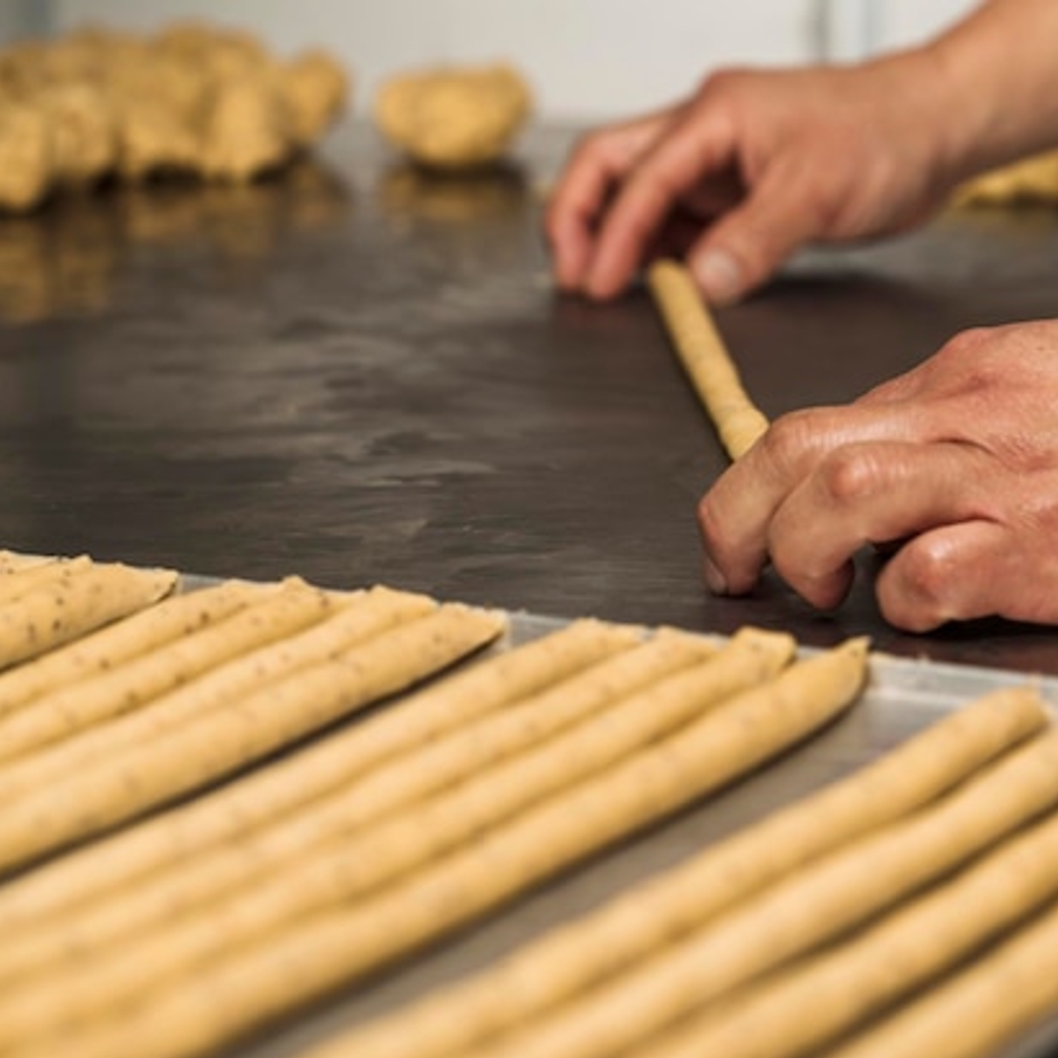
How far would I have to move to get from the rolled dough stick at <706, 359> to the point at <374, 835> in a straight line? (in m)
Roughly 0.5 m
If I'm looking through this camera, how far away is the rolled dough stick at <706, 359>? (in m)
Roughly 1.3 m
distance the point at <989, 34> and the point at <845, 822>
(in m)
Roughly 0.7 m
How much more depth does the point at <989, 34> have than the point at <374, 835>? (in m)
Roughly 0.6 m
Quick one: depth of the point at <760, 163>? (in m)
Roughly 1.5 m
